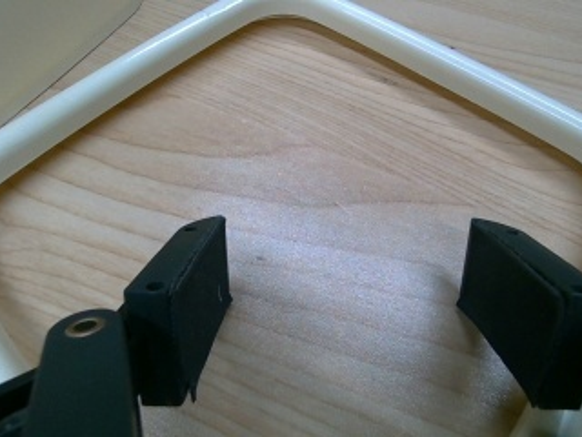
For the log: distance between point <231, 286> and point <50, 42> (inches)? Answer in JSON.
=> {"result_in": 4.5}
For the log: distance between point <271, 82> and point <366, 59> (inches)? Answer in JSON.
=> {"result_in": 1.5}
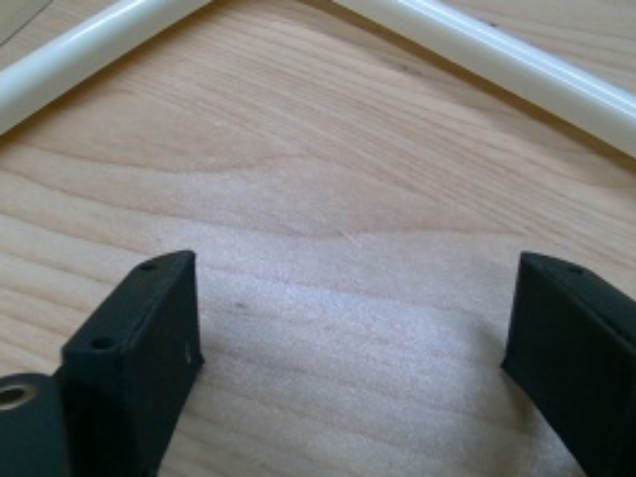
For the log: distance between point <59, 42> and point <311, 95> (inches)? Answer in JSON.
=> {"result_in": 2.7}
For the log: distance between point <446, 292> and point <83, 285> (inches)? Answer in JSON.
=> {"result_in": 3.1}
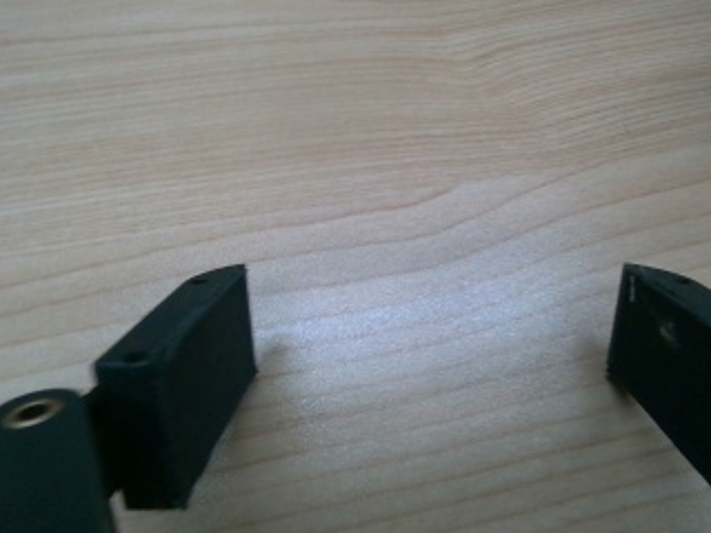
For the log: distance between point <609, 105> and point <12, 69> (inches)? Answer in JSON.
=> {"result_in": 7.3}
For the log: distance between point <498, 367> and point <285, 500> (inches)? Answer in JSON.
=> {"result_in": 2.0}
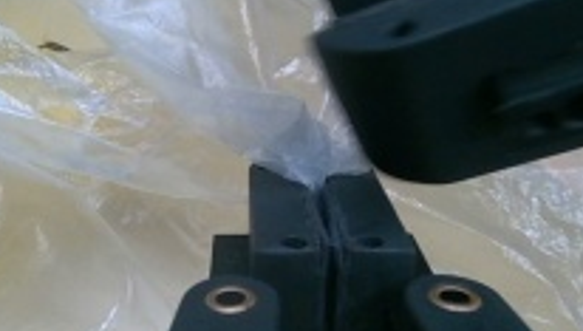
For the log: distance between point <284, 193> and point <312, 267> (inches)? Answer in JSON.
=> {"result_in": 0.8}
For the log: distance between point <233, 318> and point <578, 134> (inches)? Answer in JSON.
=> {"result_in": 1.6}
